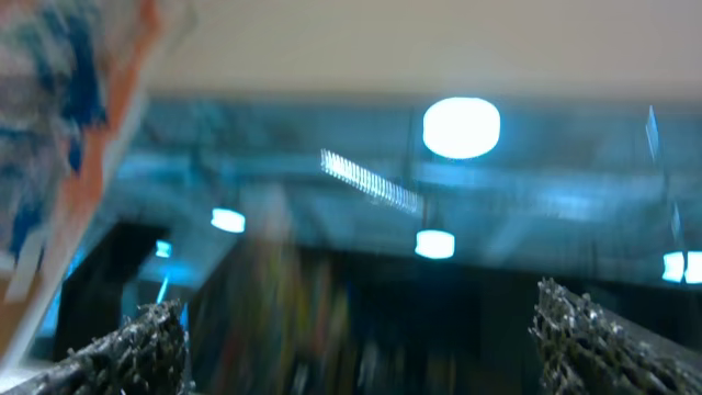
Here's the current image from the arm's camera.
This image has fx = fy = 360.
Tell me the distance from the camera to the spot at (159, 68).
[A] 0.73m
[B] 0.39m
[C] 1.37m
[D] 0.21m

C

Does the camera see the spot at (354, 119) from a shorter distance than the spot at (427, 196)?
[A] No
[B] Yes

B

Is it the spot at (588, 358) or the spot at (425, 135) that's closer to the camera?
[A] the spot at (425, 135)
[B] the spot at (588, 358)

B

Tell me how far into the scene the spot at (376, 119) sits, measured from the camera.
[A] 1.36m
[B] 0.18m
[C] 0.69m
[D] 0.35m

A

Tell me the distance from the viewpoint to the spot at (110, 90).
[A] 1.18m
[B] 0.55m
[C] 2.56m

A

